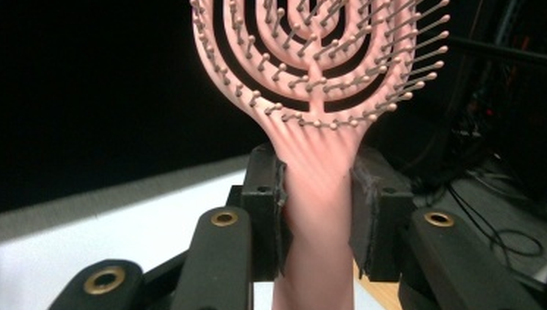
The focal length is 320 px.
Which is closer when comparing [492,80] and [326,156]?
[326,156]

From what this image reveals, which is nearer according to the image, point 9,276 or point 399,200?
point 399,200

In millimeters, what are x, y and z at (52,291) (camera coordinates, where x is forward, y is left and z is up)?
(363, 249, -154)

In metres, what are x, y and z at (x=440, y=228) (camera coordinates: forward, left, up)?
(0.066, -0.035, -0.015)

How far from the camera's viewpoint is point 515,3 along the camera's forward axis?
49.60 inches

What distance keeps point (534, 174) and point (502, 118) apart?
0.338m

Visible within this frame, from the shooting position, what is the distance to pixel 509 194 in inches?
62.02

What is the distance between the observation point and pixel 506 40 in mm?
1320

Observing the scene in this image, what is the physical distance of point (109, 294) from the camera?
0.177 feet

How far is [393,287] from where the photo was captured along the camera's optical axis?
15.11 inches

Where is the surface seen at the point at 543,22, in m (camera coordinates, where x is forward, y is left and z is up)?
(1.421, -1.241, 0.608)

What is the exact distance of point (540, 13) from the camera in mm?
1416

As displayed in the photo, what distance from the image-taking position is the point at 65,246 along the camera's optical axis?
42.0cm

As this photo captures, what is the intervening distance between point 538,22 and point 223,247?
1.947 meters

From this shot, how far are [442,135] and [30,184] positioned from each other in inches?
57.83

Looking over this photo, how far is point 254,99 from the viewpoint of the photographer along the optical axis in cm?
8.1

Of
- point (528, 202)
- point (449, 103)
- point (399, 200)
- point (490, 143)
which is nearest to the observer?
point (399, 200)

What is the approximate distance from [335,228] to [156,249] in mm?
386

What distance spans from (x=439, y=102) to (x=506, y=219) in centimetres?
63.1

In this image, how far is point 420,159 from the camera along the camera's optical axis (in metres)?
1.509

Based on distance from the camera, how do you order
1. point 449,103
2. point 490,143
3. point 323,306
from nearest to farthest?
point 323,306, point 449,103, point 490,143

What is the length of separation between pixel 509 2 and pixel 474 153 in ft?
2.427

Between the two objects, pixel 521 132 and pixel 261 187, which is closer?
pixel 261 187
